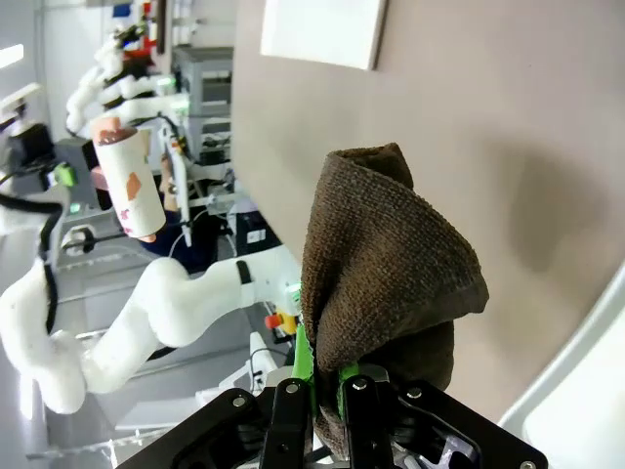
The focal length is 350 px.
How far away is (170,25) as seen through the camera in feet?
5.280

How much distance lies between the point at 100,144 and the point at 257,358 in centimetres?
90.1

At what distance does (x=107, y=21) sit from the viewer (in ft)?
11.377

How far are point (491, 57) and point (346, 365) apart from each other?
233mm

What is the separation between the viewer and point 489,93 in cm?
22.1

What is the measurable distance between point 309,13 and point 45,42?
5.090 metres

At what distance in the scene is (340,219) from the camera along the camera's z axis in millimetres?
116

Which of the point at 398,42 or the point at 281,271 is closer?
the point at 398,42

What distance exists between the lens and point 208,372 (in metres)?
3.110

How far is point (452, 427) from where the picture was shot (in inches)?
3.04

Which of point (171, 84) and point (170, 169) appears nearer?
point (171, 84)

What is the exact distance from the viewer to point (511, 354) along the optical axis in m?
0.245

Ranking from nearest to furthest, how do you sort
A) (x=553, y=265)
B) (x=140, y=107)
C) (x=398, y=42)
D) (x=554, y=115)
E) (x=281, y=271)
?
(x=554, y=115)
(x=553, y=265)
(x=398, y=42)
(x=281, y=271)
(x=140, y=107)

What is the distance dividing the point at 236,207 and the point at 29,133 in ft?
6.552

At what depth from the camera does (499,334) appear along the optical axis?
0.833ft

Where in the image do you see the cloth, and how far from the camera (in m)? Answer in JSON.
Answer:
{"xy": [391, 275], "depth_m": 0.108}

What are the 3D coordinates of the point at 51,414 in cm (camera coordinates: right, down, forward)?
(-231.4, 152.9, 227.2)

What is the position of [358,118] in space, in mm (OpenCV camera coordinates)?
(50, -132, 367)
